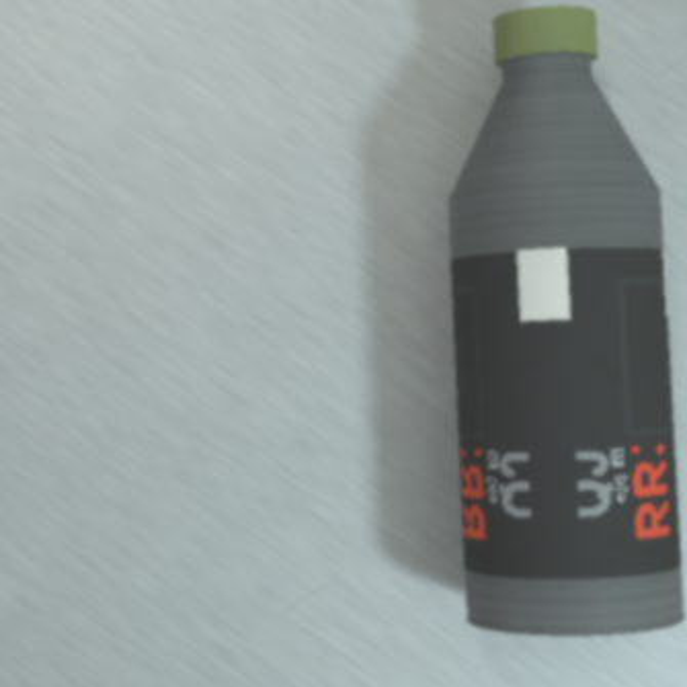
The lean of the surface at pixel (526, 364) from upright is 62 degrees.
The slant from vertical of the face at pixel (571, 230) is 88 degrees.
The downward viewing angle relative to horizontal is 87 degrees.
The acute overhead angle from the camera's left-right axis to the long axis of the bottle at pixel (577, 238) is 88 degrees.
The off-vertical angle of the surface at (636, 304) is 56 degrees.
